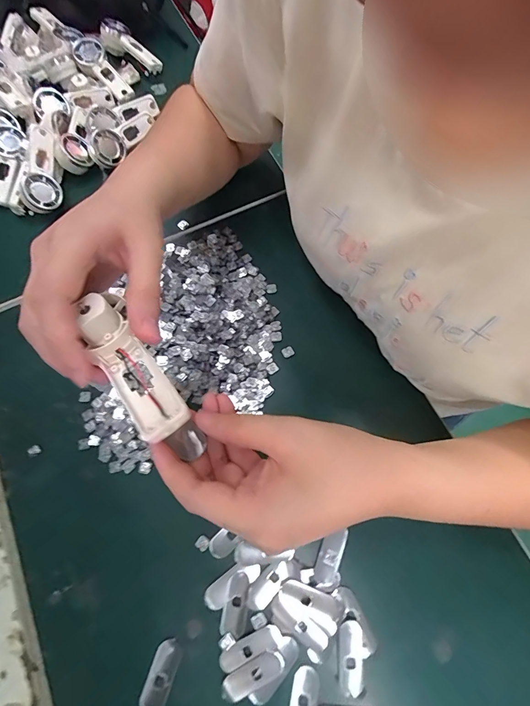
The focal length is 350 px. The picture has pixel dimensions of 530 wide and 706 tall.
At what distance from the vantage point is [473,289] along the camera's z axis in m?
0.213

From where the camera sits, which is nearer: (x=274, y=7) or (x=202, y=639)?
(x=274, y=7)

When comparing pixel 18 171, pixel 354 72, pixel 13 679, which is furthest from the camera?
pixel 18 171

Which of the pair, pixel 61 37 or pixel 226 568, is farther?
pixel 61 37

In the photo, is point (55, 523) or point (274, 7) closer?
point (274, 7)

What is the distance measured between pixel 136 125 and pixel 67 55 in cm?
14.0

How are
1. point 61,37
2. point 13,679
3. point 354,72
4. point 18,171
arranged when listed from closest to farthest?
point 354,72 → point 13,679 → point 18,171 → point 61,37

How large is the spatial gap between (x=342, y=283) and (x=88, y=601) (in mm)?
346

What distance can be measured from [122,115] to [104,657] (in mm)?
553

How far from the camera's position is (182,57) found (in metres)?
0.499

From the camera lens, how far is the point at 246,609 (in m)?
0.292

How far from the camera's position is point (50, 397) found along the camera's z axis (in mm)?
363

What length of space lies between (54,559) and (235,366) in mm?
232

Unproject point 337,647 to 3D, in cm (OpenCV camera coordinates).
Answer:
(5.7, 23.5, 28.2)

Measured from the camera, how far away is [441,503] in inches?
7.93

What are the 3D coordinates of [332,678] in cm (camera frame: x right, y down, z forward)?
(5.3, 25.5, 27.8)

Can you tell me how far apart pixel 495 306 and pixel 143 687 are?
0.376 meters

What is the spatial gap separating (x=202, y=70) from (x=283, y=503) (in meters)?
0.354

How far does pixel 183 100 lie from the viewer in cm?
33.0

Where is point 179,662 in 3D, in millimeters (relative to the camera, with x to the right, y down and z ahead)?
(-68, 247, 283)

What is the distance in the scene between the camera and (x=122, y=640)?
11.34 inches

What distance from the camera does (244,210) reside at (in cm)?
42.1

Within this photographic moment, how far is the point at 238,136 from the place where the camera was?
33.9 cm
